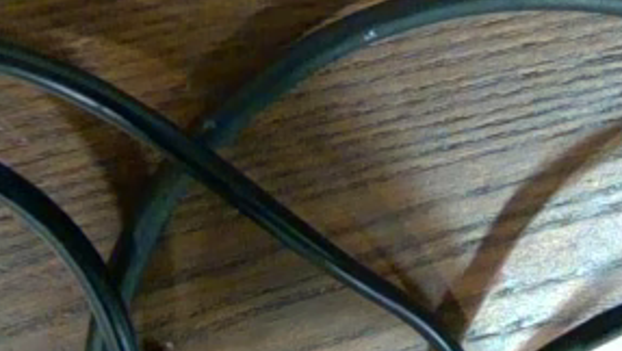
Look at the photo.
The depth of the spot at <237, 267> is four inches.
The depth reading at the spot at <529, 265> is four inches.
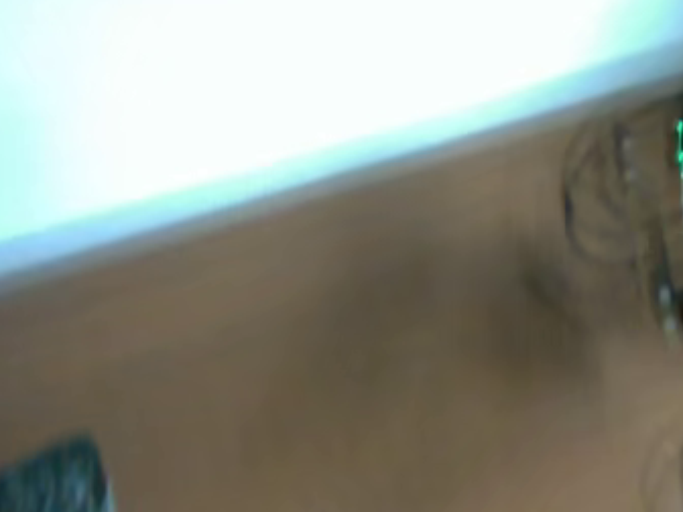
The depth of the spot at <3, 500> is three inches.
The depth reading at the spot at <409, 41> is twenty-eight inches.
